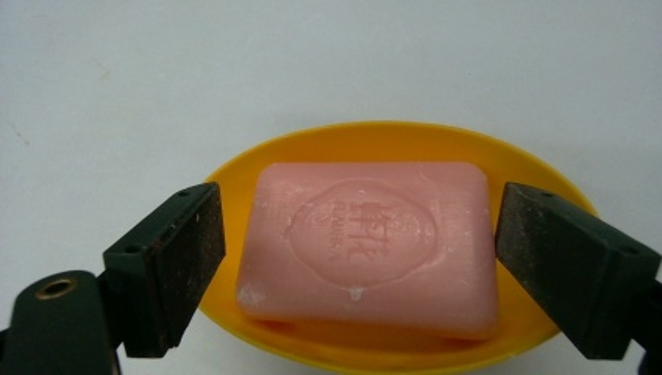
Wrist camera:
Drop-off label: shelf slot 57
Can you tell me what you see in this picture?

A pink bar of soap with an embossed oval design sits in a yellow-orange oval dish on a pale surface, with my two dark gripper jaws on either side of it.

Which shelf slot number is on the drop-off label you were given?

The drop-off label says shelf slot 57.

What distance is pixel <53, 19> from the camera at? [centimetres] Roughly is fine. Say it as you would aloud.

twenty-nine centimetres

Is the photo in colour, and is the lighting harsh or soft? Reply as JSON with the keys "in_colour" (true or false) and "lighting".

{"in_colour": true, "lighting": "soft"}

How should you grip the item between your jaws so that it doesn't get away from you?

Gently but firmly, by its sides

